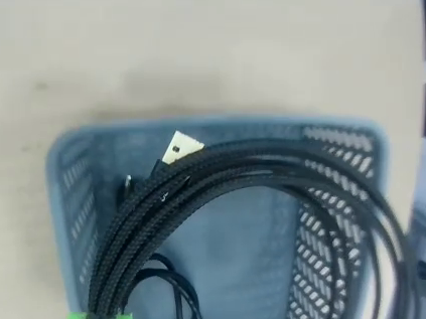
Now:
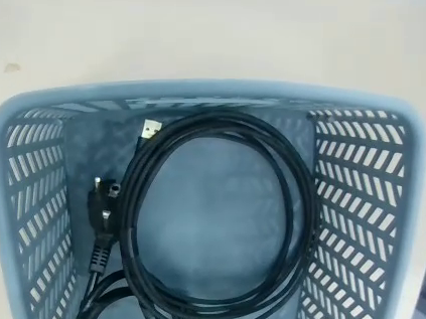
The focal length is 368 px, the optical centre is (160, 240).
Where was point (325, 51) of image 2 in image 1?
[310, 65]
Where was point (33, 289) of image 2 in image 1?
[80, 274]
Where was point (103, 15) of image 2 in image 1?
[120, 39]
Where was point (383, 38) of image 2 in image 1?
[361, 50]
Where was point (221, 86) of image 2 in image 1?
[228, 118]
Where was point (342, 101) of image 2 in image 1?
[320, 123]
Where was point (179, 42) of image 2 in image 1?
[186, 62]
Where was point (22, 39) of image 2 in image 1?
[49, 61]
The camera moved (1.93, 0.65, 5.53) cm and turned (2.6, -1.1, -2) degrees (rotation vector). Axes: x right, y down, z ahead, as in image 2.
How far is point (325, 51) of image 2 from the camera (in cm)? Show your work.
Same point in image 1: (310, 65)
Lens distortion: too large to triangulate
Depth: about 25.3 cm
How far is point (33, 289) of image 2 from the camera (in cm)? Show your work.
Same point in image 1: (80, 274)
Lens distortion: too large to triangulate
Depth: about 19.7 cm
